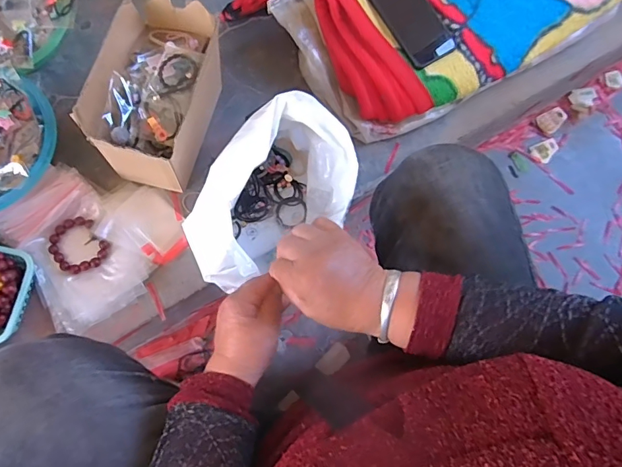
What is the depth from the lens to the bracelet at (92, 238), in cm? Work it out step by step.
Edges: (63, 220), (98, 267)
True size parallel to the image plane ≈ 8.6 cm
Apparent size = √((98 − 63)² + (267 − 220)²) = 59 px
Focal length ≈ 440 px
Depth = focal length × true size / apparent size = 440 × 8.6 / 59 = 64.1 cm
